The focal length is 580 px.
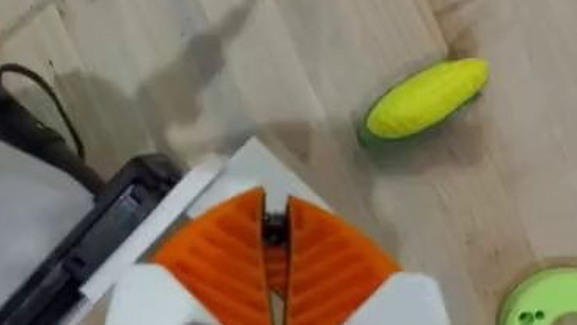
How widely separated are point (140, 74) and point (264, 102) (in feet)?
0.290

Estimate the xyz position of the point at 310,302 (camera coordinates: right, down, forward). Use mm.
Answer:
(5, 32, 130)

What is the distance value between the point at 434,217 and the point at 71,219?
26.0 centimetres

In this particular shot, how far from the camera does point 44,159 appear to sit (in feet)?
0.742

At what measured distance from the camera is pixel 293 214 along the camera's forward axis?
0.542 ft

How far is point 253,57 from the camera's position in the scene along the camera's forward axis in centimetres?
39.7

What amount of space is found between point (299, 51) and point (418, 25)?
8.1 centimetres

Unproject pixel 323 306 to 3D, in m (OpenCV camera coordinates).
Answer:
(0.008, 0.032, 0.128)

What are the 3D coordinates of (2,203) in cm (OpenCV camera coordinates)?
(-9.3, 1.3, 18.3)

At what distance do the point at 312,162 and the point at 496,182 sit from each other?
0.412 ft

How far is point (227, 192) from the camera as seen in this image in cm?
21.5

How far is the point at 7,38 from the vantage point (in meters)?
0.399

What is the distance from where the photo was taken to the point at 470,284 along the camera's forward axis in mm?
400

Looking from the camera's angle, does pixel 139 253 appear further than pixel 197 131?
No

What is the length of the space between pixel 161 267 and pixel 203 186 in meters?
0.077

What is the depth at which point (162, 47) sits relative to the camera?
1.304ft

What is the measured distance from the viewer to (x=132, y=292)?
0.127 meters

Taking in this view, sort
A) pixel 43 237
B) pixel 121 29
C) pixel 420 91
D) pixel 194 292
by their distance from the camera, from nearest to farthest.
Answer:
pixel 194 292 < pixel 43 237 < pixel 420 91 < pixel 121 29

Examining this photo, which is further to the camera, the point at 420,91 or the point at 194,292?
the point at 420,91

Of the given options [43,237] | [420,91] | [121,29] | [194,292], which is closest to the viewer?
[194,292]

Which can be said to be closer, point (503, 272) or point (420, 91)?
point (420, 91)

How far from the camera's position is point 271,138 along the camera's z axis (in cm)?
39.9

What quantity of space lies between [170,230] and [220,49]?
0.209 metres
